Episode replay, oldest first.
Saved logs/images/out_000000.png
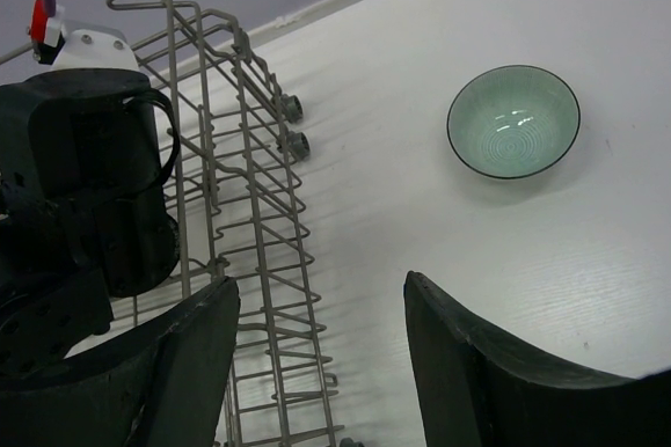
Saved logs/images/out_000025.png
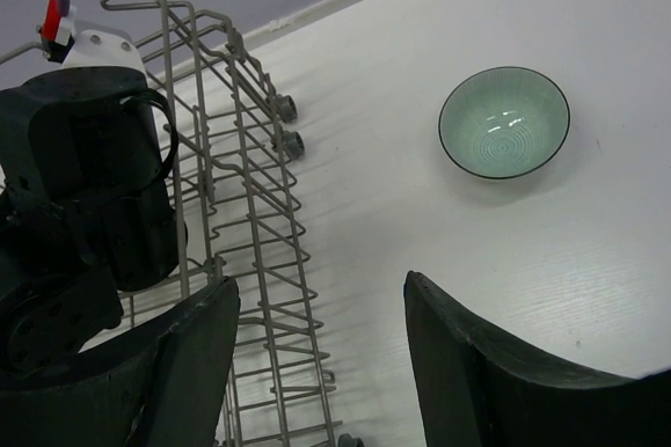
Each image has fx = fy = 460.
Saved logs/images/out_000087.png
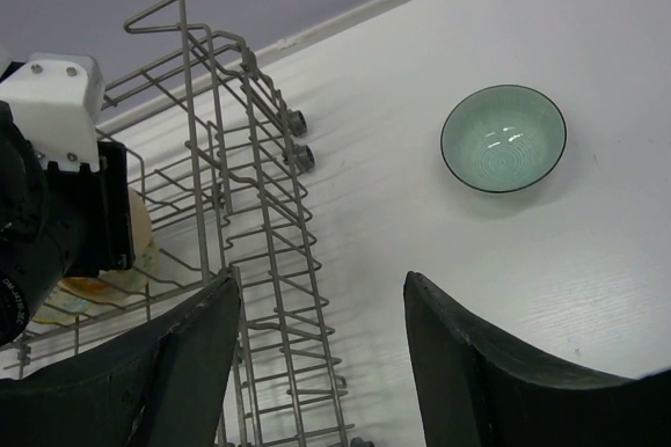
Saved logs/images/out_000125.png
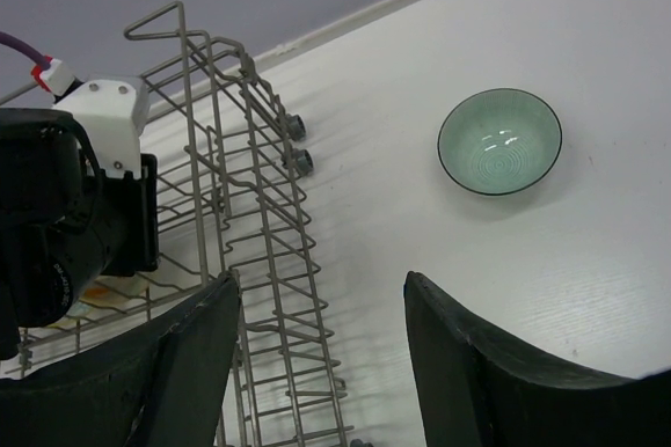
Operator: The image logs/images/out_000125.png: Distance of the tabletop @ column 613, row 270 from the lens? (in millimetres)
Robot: Depth: 410mm.
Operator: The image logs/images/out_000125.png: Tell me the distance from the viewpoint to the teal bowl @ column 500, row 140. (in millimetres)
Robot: The camera is 475mm from the teal bowl @ column 500, row 140.
